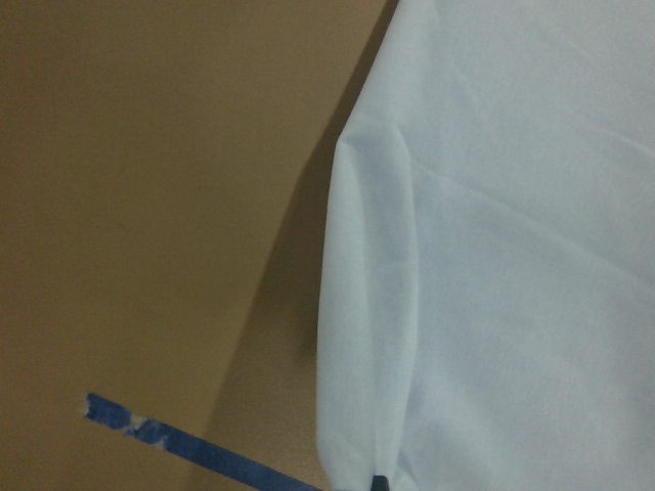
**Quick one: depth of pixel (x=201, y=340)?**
20.1 centimeters from the camera.

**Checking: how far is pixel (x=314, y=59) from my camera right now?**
20.9 centimeters, roughly.

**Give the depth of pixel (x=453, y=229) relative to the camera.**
It's about 21.3 centimeters away.

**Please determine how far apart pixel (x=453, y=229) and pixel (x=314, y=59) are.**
approx 9.7 centimeters

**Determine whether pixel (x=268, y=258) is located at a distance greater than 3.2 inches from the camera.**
yes

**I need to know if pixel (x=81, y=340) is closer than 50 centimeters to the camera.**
yes

